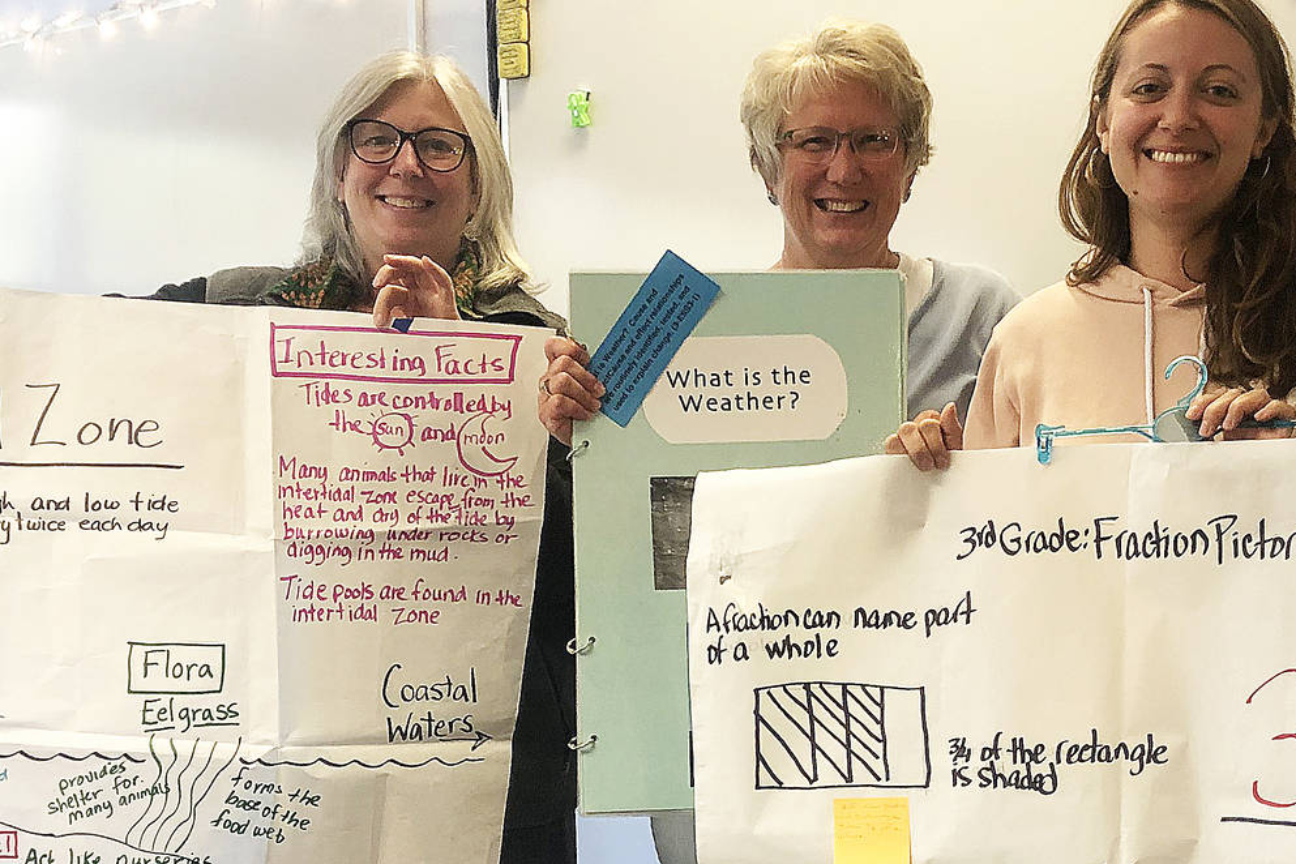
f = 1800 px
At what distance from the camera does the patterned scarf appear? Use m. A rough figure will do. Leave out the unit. 1.8
